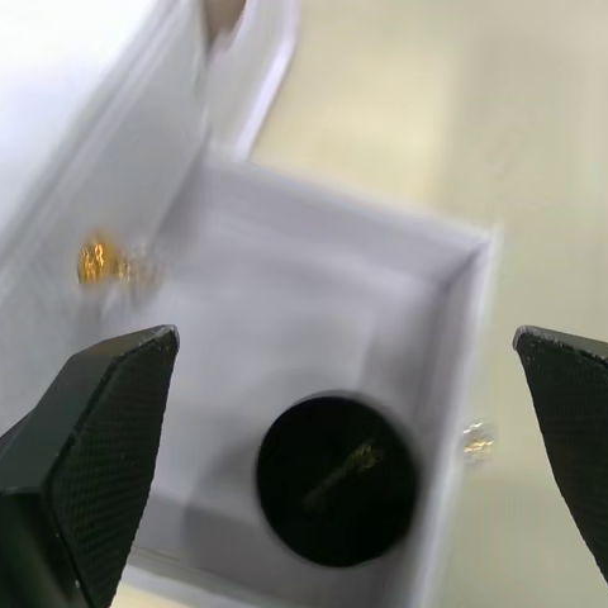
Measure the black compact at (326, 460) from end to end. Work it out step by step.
True size ≈ 4.8 cm
Endpoints: (298, 404), (374, 557)
Apparent size = √((374 - 298)² + (557 - 404)²) = 171 px
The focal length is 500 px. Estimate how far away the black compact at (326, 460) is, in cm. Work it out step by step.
Distance from the camera = focal length · true size / apparent size = 500 · 4.8 / 171 = 14.0 cm
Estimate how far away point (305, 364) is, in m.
0.194
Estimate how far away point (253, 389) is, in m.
0.186
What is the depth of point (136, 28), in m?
0.117
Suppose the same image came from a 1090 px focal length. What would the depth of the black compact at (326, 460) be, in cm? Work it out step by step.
Distance from the camera = focal length · true size / apparent size = 1090 · 4.8 / 171 = 30.6 cm
